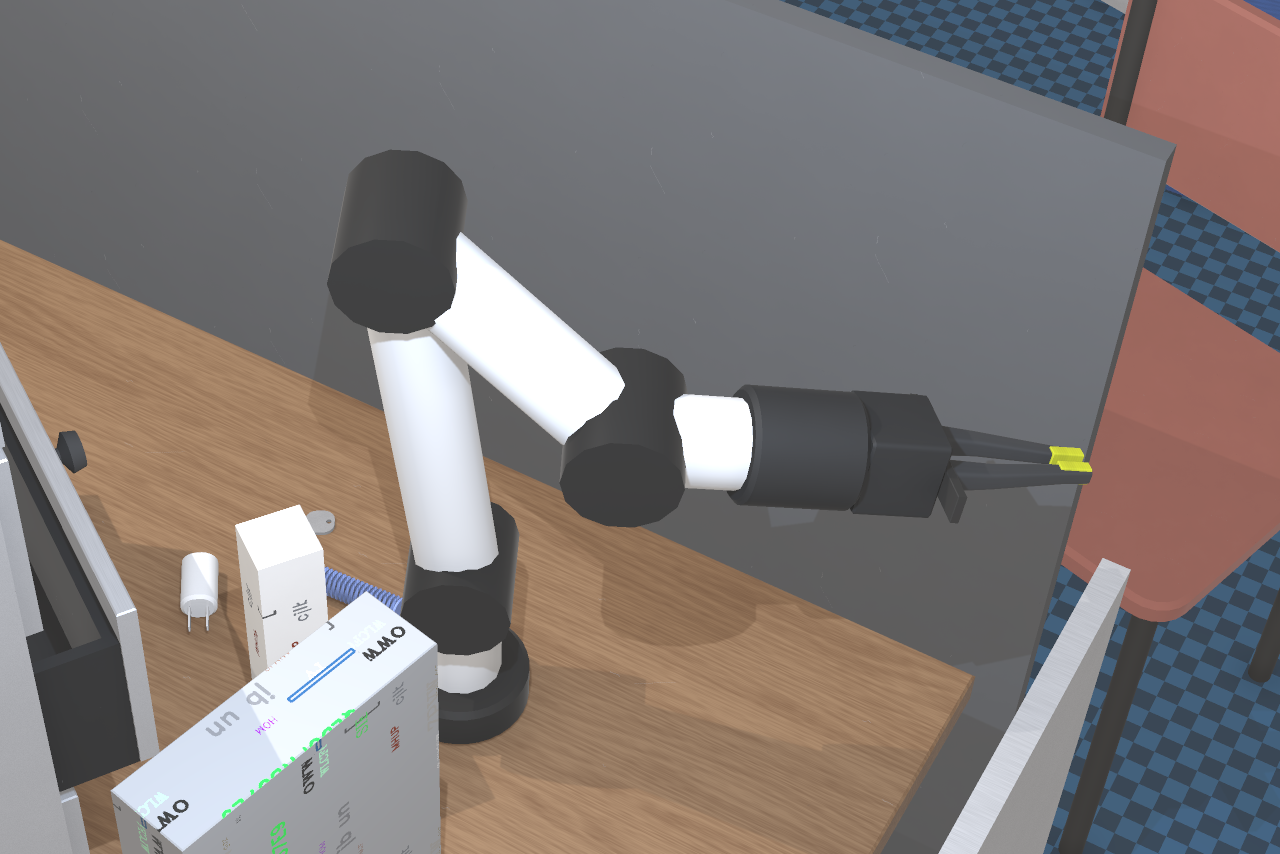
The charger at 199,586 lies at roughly 167 centimetres from the camera.
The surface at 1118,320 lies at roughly 158 centimetres from the camera.
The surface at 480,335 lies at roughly 133 centimetres from the camera.
